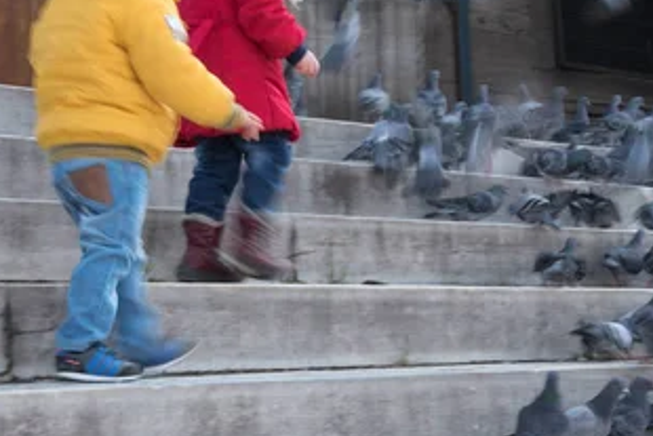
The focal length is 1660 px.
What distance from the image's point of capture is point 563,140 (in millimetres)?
10001

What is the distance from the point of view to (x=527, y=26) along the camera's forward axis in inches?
562

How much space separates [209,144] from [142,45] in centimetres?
103

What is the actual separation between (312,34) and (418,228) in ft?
18.8

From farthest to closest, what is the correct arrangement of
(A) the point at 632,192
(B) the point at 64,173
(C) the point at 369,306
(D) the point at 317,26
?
(D) the point at 317,26
(A) the point at 632,192
(C) the point at 369,306
(B) the point at 64,173

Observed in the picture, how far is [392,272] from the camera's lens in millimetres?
6643

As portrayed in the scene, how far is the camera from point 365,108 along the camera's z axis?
9.23 meters

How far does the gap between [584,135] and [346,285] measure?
435 cm

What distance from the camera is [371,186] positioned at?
7470 millimetres

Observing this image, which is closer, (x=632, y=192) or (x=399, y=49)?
(x=632, y=192)

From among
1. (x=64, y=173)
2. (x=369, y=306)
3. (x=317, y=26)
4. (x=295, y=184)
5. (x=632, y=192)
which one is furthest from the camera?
(x=317, y=26)

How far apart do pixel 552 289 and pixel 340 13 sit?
200 inches

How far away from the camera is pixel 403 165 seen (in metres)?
7.50

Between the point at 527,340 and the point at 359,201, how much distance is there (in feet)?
4.09

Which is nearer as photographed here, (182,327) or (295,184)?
(182,327)

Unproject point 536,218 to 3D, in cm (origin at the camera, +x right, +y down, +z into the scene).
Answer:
(94, 0, 742)

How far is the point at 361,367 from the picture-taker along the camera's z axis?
5.81m

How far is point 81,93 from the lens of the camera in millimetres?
4885

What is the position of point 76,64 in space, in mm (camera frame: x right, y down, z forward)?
(-732, -451, 4891)

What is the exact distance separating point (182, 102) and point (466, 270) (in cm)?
238

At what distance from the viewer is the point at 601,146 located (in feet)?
32.4

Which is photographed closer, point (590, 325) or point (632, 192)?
point (590, 325)

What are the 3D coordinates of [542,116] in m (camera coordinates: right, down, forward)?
(1.39, -0.65, 10.62)
